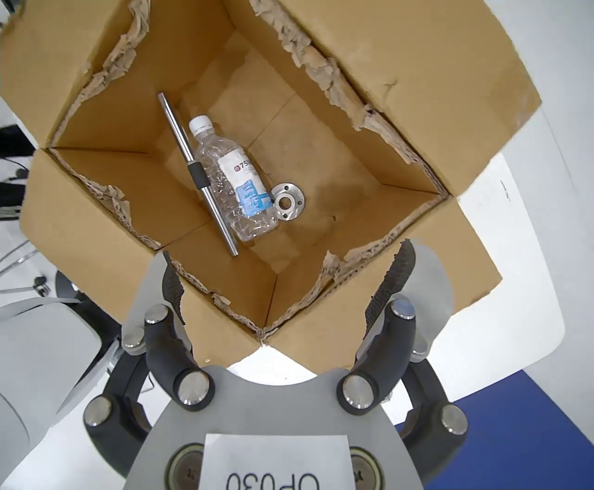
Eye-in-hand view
**closer one? the spot at (476, 270) / the spot at (486, 158)
Return JSON.**
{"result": "spot at (486, 158)"}

**The spot at (267, 185) — depth? Report lengths in cm. Return JSON.**
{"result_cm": 33.7}

**From this vantage point, how far off is the spot at (455, 111)? Report lengths in cm. Return JSON.**
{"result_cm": 15.2}

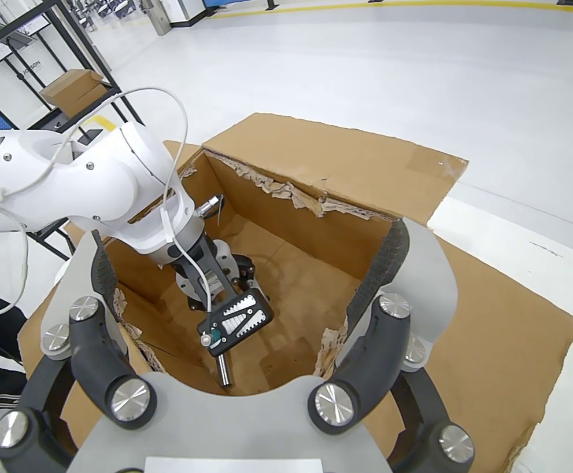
**closer one? the spot at (428, 65) / the spot at (273, 192)
Return JSON.**
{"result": "spot at (273, 192)"}

**The spot at (231, 83) — depth? Report lengths in cm. Return JSON.**
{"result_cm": 219.9}

**From this vantage point, how far off is the spot at (468, 75)? Report lengths in cm. Return JSON.**
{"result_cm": 155.5}

